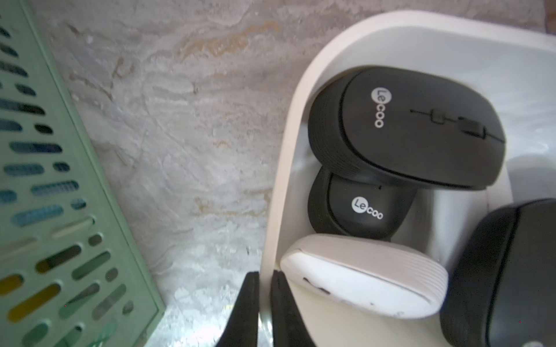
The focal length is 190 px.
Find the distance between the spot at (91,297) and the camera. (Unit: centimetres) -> 11 cm.
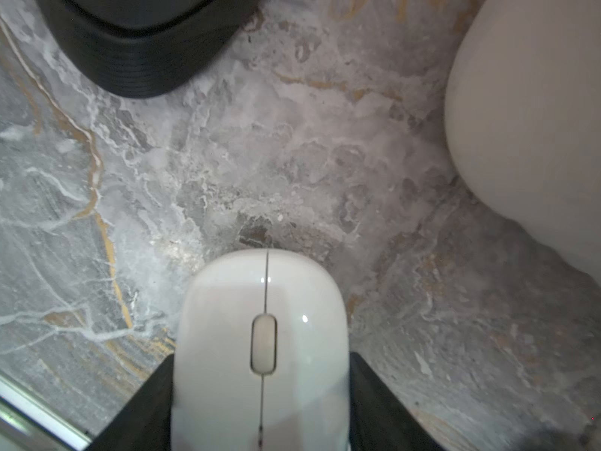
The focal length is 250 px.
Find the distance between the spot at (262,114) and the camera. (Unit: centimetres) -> 9 cm.
